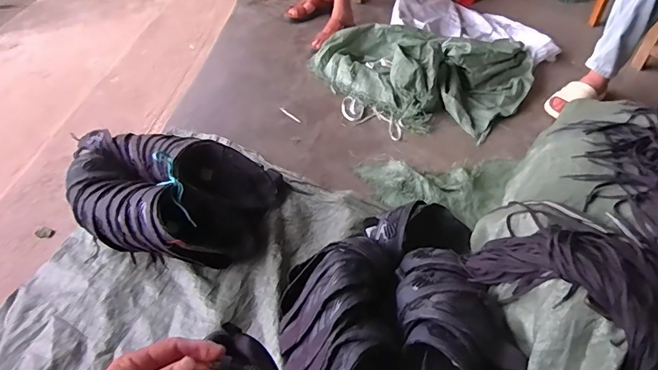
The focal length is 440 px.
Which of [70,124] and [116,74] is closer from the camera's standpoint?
[70,124]

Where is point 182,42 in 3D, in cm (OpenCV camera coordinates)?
(-63.3, -61.5, 191.5)

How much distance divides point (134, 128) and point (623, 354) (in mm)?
1441

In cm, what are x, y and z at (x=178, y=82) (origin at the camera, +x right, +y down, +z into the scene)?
(-58.2, -39.7, 170.7)

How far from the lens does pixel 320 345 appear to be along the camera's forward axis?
809mm

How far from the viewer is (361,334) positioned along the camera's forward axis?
792mm

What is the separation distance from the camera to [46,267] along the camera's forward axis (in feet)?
3.472

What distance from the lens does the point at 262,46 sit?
1.866 meters

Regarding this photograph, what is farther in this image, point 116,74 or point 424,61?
point 116,74

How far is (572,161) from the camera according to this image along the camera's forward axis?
894 millimetres

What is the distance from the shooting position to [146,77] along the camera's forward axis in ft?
5.829

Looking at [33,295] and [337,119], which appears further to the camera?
[337,119]

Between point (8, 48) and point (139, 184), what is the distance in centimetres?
149.9

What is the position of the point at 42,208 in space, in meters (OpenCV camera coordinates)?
(-0.782, 0.065, 1.210)

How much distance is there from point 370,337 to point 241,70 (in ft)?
3.972

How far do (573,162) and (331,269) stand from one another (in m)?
0.532

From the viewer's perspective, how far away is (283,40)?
1926mm

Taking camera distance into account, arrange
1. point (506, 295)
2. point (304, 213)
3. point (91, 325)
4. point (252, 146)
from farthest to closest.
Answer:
1. point (252, 146)
2. point (304, 213)
3. point (91, 325)
4. point (506, 295)

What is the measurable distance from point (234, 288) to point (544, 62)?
1.549 meters

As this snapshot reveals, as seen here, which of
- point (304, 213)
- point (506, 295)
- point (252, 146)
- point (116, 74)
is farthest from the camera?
point (116, 74)

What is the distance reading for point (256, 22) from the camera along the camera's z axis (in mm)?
2110

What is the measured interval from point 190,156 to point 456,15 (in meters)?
1.480

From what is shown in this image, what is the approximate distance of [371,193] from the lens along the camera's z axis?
4.089ft
